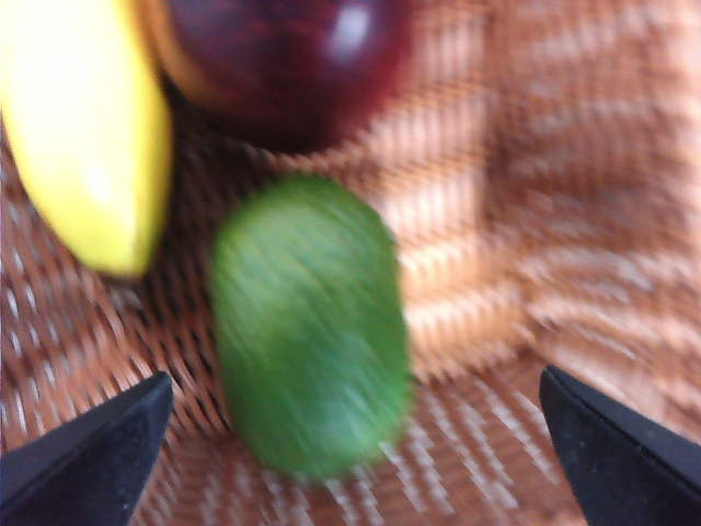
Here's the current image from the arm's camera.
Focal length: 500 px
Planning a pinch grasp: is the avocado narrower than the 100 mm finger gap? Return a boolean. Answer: true
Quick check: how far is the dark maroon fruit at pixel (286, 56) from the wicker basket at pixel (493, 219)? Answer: ~105 mm
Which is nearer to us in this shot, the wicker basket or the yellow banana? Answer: the yellow banana
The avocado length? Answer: ~77 mm
